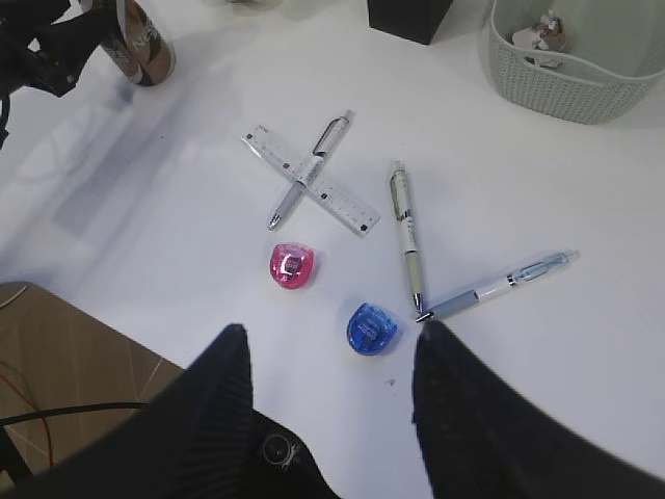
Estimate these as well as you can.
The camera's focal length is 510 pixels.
How far do I shift left or right to line up with the blue pencil sharpener located at <370, 332>? Tell me briefly.
Approximately 3.8 centimetres to the right.
sideways move needed to align with the ruler? Answer in a sentence.
That's 0.8 centimetres to the right.
In this picture, the pink sharpener located at <292, 262> is left of the gripper or right? Tell me briefly.
Left.
Along the approach direction, how far is the blue pencil sharpener located at <370, 332> past the fingertips? Tell me briefly.
25.4 centimetres from the fingertips.
